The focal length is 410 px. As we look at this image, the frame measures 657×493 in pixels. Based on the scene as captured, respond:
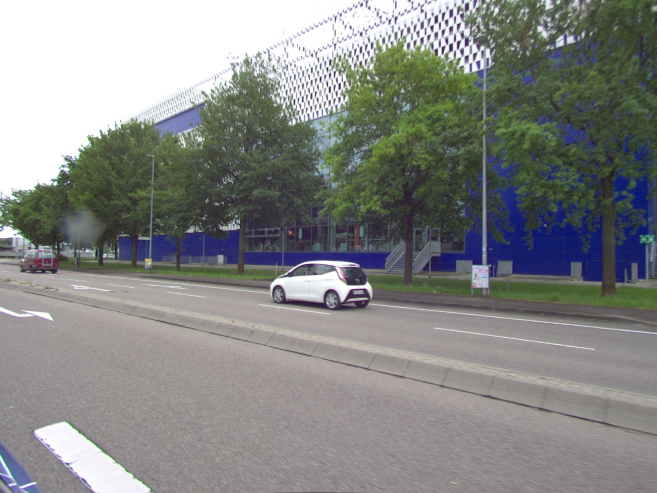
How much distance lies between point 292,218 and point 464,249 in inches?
601

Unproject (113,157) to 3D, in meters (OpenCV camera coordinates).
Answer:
(-22.65, -9.08, 42.56)

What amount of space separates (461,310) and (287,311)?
579cm

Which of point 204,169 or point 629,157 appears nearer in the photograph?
point 629,157

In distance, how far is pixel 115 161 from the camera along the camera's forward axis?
41.8 meters

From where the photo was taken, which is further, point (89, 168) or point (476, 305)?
point (89, 168)

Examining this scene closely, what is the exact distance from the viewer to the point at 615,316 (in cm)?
1166

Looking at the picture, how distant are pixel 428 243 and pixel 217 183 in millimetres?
18937

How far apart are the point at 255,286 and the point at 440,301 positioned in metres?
10.4

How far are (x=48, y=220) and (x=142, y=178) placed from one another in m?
25.9

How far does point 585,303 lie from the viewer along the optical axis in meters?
14.4

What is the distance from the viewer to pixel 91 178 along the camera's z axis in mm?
40111

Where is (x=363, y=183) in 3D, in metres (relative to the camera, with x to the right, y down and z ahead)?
(1.82, -3.16, 21.23)

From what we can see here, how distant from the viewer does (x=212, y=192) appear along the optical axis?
30.4 m

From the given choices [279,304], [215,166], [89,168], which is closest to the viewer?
[279,304]

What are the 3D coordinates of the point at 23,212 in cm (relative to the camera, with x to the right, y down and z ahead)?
(-4605, -500, 6089)

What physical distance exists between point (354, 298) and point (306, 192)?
22273 millimetres

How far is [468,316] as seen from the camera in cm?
1146

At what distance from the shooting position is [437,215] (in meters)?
28.3

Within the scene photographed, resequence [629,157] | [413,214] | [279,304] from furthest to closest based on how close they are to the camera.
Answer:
[413,214] → [629,157] → [279,304]

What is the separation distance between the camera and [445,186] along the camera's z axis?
61.5ft

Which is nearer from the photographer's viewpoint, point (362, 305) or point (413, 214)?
point (362, 305)

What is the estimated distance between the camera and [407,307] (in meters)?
14.0
